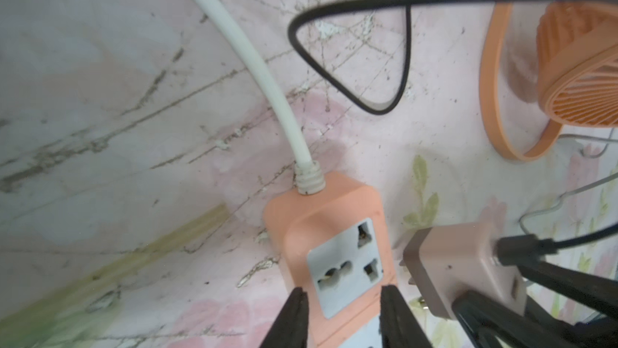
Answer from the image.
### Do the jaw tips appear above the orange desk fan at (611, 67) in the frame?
No.

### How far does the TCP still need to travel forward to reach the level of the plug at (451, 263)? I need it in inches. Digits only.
0.8

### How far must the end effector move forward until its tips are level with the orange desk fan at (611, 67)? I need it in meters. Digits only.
0.091

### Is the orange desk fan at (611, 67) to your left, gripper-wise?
No.

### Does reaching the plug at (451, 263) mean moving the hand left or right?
right

